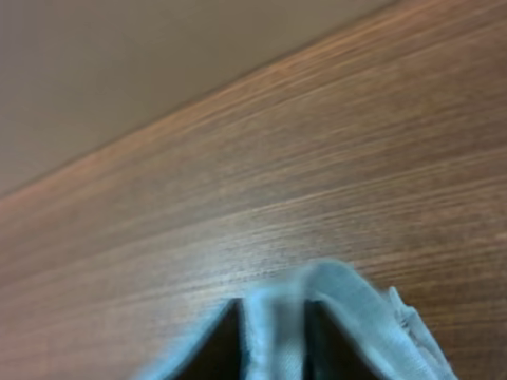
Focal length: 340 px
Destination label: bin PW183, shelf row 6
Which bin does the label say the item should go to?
Bin PW183
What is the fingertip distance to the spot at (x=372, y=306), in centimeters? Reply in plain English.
The spot at (x=372, y=306) lies roughly 8.5 cm from the fingertips.
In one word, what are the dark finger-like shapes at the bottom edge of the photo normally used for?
Gripping
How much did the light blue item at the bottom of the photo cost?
The photo can't show what it cost.
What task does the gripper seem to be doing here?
Handling a light blue cloth
